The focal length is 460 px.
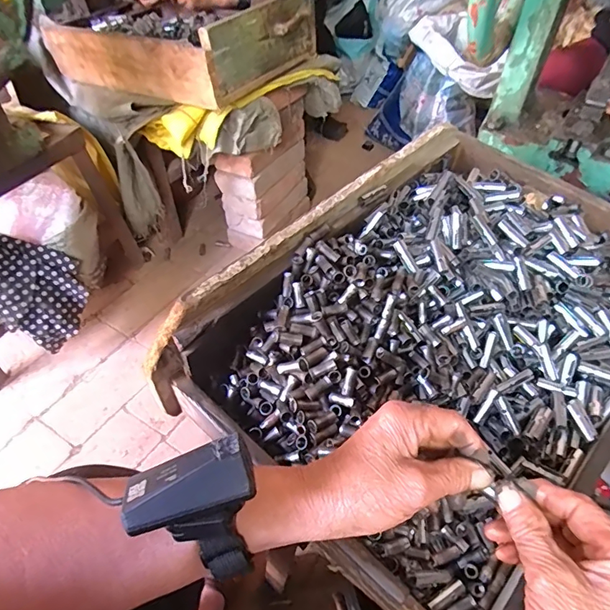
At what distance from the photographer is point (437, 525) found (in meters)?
0.387

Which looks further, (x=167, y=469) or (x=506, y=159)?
(x=506, y=159)

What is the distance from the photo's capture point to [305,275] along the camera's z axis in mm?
458

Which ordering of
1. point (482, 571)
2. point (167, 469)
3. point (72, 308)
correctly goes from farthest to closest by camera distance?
point (72, 308) → point (482, 571) → point (167, 469)

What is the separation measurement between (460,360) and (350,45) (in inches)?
60.09

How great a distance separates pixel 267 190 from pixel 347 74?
880 millimetres

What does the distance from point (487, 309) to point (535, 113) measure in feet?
1.656

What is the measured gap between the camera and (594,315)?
1.567 ft

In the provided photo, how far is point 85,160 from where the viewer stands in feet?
3.288

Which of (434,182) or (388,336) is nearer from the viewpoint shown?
(388,336)

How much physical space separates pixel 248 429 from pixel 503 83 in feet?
2.170

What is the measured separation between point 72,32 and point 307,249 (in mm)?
811

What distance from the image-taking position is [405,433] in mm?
279

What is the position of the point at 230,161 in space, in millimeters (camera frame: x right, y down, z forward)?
(-170, -325, 1065)

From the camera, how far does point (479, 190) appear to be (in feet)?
1.749

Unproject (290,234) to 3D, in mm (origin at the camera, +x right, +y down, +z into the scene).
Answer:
(-14, -69, 461)

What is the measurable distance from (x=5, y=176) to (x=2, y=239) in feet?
0.368

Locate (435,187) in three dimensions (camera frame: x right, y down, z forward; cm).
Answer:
(15.1, -13.5, 53.6)

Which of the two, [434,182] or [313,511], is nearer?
[313,511]

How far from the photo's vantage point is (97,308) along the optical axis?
1.104 metres

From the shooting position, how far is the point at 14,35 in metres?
0.741

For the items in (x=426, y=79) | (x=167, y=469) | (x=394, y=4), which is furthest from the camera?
(x=394, y=4)

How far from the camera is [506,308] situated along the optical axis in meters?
0.475
